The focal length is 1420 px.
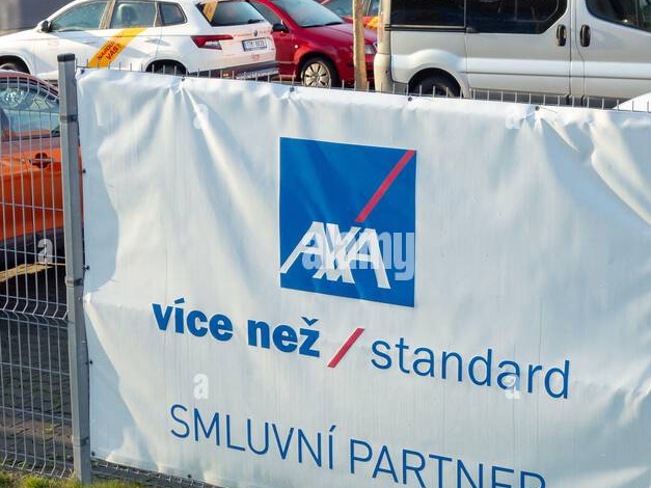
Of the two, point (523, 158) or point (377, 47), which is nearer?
point (523, 158)

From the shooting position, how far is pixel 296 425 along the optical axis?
5601 mm

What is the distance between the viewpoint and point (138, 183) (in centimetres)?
591

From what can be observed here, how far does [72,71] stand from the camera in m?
5.91

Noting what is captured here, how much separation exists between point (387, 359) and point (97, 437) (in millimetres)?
1523

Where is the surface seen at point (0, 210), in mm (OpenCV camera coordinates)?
(-1579, -163, 6968)

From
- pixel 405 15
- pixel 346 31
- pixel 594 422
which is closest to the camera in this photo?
pixel 594 422

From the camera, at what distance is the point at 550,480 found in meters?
5.05

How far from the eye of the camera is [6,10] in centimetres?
3368

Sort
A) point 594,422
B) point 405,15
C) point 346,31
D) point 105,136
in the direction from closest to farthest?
point 594,422 → point 105,136 → point 405,15 → point 346,31

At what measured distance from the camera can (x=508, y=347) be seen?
5089 mm

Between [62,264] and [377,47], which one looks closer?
[62,264]

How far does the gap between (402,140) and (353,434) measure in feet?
3.79

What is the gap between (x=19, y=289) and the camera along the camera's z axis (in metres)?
8.45

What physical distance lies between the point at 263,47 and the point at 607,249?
48.8 ft

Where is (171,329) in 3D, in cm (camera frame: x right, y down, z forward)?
(-63, 35, 585)

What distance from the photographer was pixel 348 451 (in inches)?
216

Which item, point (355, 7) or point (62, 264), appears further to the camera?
point (355, 7)

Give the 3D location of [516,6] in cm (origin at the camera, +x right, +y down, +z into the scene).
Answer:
(224, -278, 1675)

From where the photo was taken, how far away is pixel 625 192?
4.80 meters

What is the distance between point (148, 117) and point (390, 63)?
11.9 metres

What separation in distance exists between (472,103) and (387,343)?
0.95 metres

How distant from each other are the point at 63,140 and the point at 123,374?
101 cm
